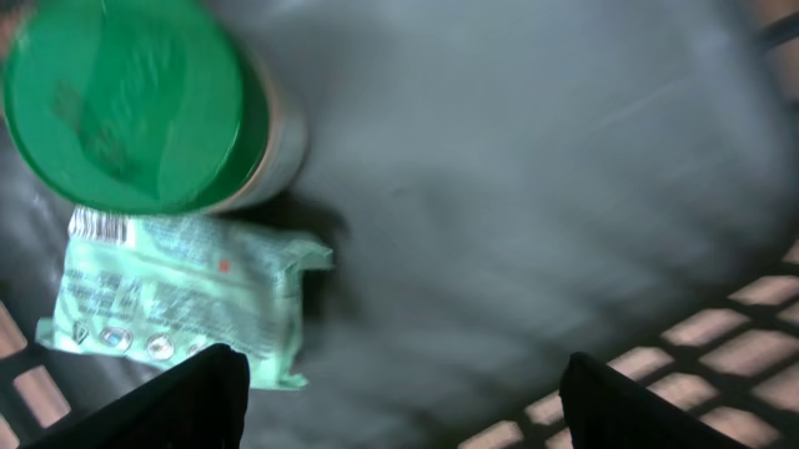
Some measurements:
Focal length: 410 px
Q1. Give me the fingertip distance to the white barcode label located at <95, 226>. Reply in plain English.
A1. Straight-line range from the fingertips to the white barcode label located at <95, 226>: 15.1 centimeters.

